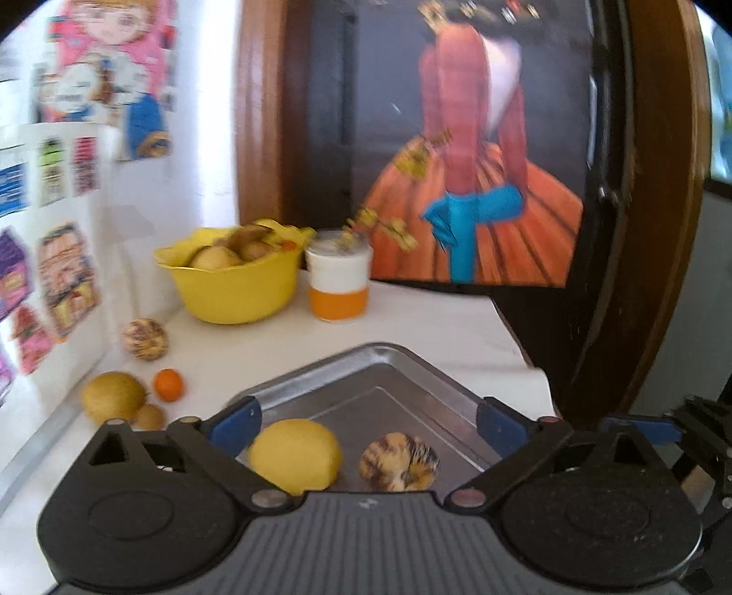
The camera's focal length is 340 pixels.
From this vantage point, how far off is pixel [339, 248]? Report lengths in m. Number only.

0.410

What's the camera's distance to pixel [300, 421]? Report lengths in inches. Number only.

8.8

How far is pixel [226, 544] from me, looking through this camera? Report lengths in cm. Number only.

4.2

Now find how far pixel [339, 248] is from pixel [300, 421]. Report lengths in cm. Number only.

24.3

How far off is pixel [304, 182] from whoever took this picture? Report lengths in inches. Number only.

27.0

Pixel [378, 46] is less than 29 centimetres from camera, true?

no

